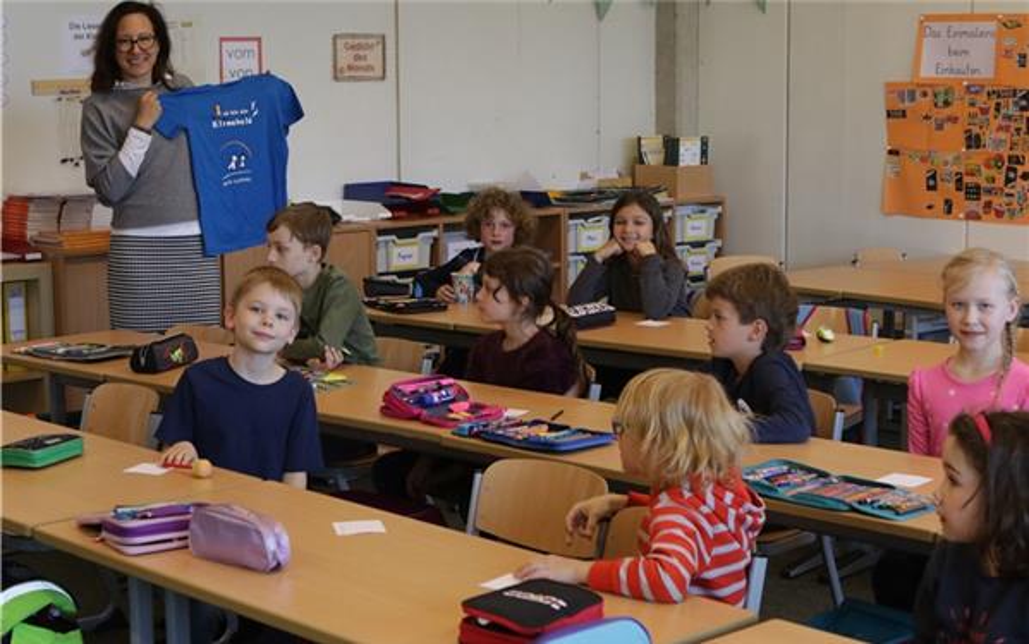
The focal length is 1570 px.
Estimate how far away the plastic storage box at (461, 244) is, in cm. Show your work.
Edges: (442, 245), (478, 245)
Physical size: about 19.0 cm
Size in the image = 478 - 442 = 36 px
Depth = focal length * physical size / size in the image = 1570 * 19.0 / 36 = 828.6 cm
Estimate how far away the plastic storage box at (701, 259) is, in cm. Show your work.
Edges: (675, 246), (721, 246)
Physical size: about 28.2 cm
Size in the image = 721 - 675 = 46 px
Depth = focal length * physical size / size in the image = 1570 * 28.2 / 46 = 962.5 cm
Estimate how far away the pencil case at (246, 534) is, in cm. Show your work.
Edges: (189, 525), (291, 549)
Physical size: about 19.1 cm
Size in the image = sqrt((291 - 189)^2 + (549 - 525)^2) = 105 px
Depth = focal length * physical size / size in the image = 1570 * 19.1 / 105 = 285.6 cm
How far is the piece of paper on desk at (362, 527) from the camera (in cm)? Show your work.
Edges: (333, 529), (385, 525)
Physical size: about 10.4 cm
Size in the image = sqrt((385 - 333)^2 + (529 - 525)^2) = 52 px
Depth = focal length * physical size / size in the image = 1570 * 10.4 / 52 = 314.0 cm
